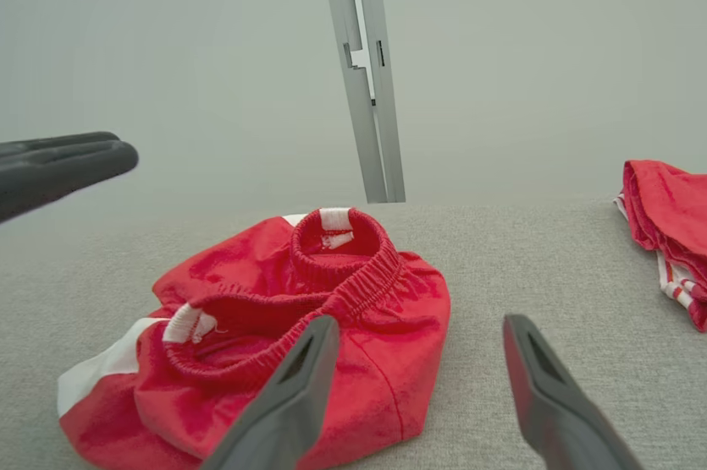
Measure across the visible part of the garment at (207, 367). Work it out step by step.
Real span ≈ 21.1 cm
Endpoints: (58, 407), (450, 302)
Span in pixels = √((450 − 58)² + (407 − 302)²) = 406 px
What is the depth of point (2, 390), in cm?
26.6
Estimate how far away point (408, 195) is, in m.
0.773
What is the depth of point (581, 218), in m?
0.372
